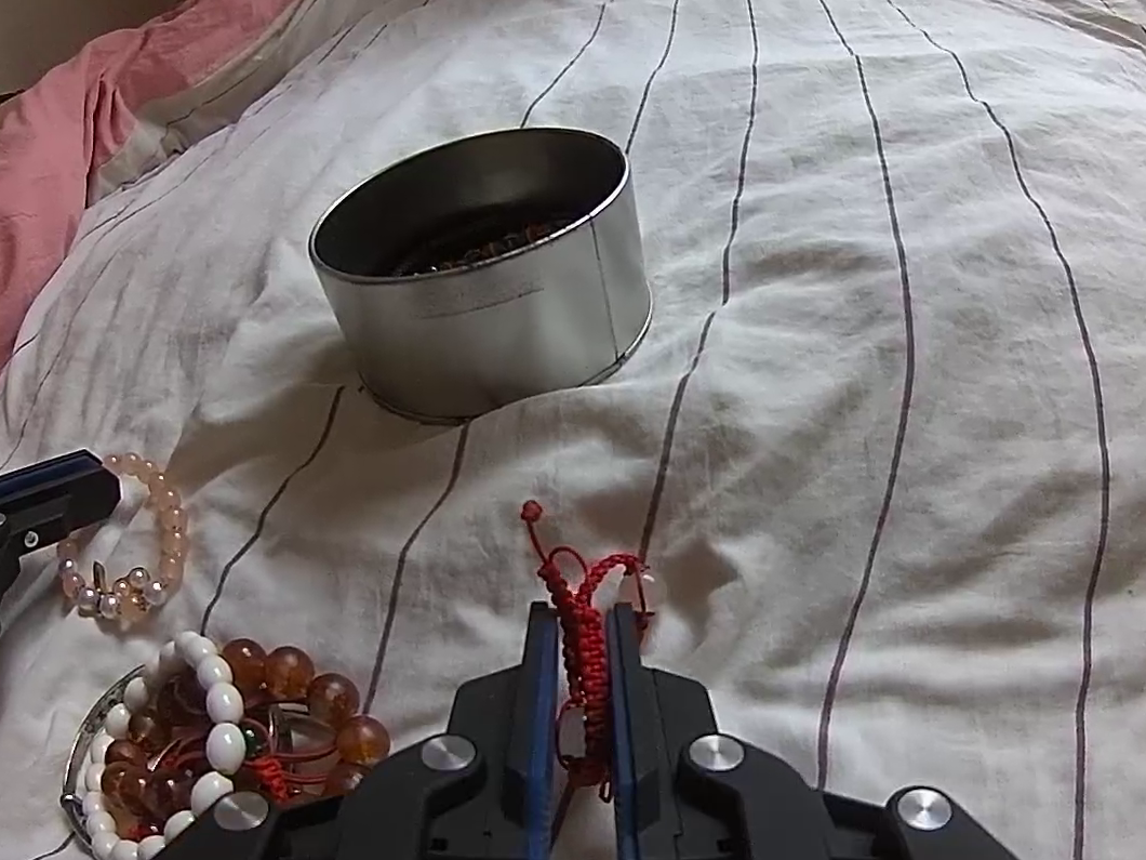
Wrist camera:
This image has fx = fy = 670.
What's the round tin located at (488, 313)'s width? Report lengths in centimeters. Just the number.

8.6

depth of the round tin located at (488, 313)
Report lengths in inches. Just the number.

6.1

